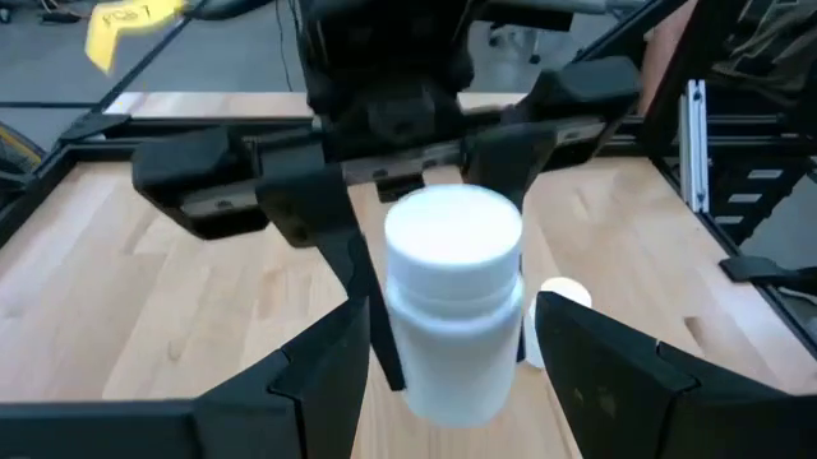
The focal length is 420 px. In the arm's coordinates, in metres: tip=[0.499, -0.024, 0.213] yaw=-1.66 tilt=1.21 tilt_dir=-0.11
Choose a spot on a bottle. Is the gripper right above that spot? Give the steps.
Bottle: at (455, 306)
Spot straight below the gripper: (450, 306)
Error right in the image ≈ 0.000 m
Error up in the image ≈ -0.007 m
Image right, in the arm's axes = (cos(yaw), sin(yaw)) = (cos(-1.66), sin(-1.66)) = (-0.089, -0.996)
Image up, in the arm's axes = (-sin(yaw), cos(yaw)) = (0.996, -0.089)
Move = error right × image right + error up × image up = 0.000 × (-0.089, -0.996) + (-0.007) × (0.996, -0.089) = (-0.007, 0.001) m
New position = tip + move = (0.499, -0.024) + (-0.007, 0.001) = (0.492, -0.023) m
Length of the move = √((-0.007)² + 0.001²) = 0.007 m
Lined up (within 0.02 m)? 0.007 < 0.02, so yes
